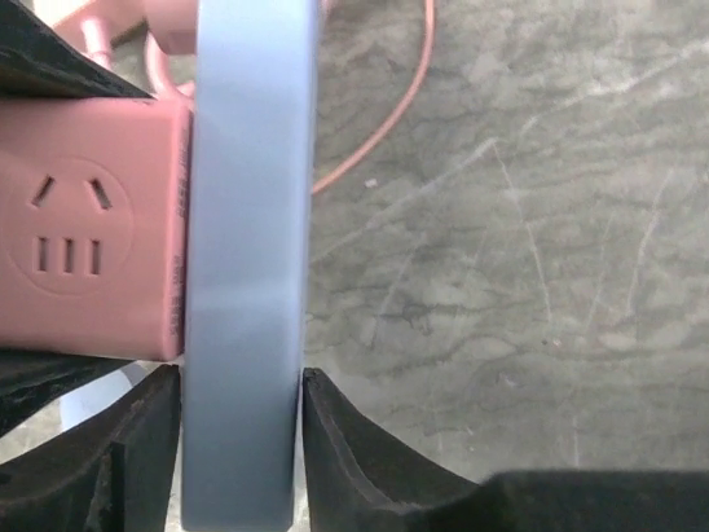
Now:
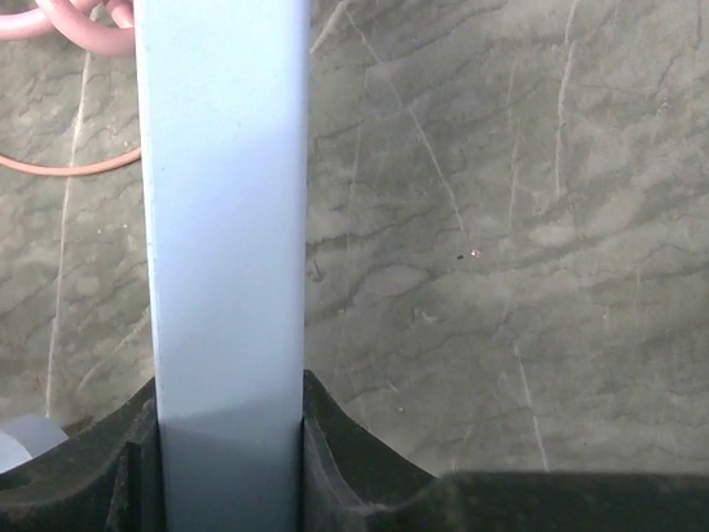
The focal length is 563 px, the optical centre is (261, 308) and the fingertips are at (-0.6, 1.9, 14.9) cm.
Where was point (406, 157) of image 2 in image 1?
[518, 259]
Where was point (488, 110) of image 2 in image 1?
[587, 241]
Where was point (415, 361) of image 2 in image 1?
[492, 414]
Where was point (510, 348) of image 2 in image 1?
[569, 419]
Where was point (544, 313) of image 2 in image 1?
[601, 398]
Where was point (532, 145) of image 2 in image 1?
[615, 274]
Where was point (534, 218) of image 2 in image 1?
[607, 326]
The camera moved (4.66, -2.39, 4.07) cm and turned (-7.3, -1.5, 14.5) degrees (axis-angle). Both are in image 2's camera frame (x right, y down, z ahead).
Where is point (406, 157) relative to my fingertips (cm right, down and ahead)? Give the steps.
Same point in image 1: (518, 259)
Lens distortion: small
Corrected for the turn = (518, 259) rotated by (7.3, 1.5, -14.5) degrees = (513, 117)
Shift in x = 513 - 406 = 107 px
Pixels from centre = 513 - 261 = 252 px
Depth = (focal length × move right - pixels from centre × move ahead) / shift = (563 × 4.66 - 252 × 4.07) / 107 = (2623.58 - 1025.64) / 107 = 1597.94 / 107 = 14.9 cm
Right of the camera = (x - centre x) × depth / focal length = (406 - 261) × 14.9 / 563 = 3.8 cm
Down from the camera = (y - centre y) × depth / focal length = (157 - 308) × 14.9 / 563 = -4.0 cm
From the fingertips = (right, down, depth) - fingertips = (3.8, -4.0, 14.9) - (-0.6, 1.9, 14.9) = (4.4, -5.9, 0.0) cm
Between the fingers? no
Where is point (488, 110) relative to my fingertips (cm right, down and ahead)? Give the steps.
Same point in image 1: (587, 241)
Lens distortion: small
Corrected for the turn = (587, 241) rotated by (7.3, 1.5, -14.5) degrees = (580, 79)
Shift in x = 580 - 488 = 92 px
Pixels from centre = 580 - 261 = 319 px
Depth = (focal length × move right - pixels from centre × move ahead) / shift = (563 × 4.66 - 319 × 4.07) / 92 = (2623.58 - 1298.33) / 92 = 1325.25 / 92 = 14.4 cm
Right of the camera = (x - centre x) × depth / focal length = (488 - 261) × 14.4 / 563 = 5.8 cm
Down from the camera = (y - centre y) × depth / focal length = (110 - 308) × 14.4 / 563 = -5.1 cm
From the fingertips = (right, down, depth) - fingertips = (5.8, -5.1, 14.4) - (-0.6, 1.9, 14.9) = (6.4, -7.0, -0.5) cm
Between the fingers? no
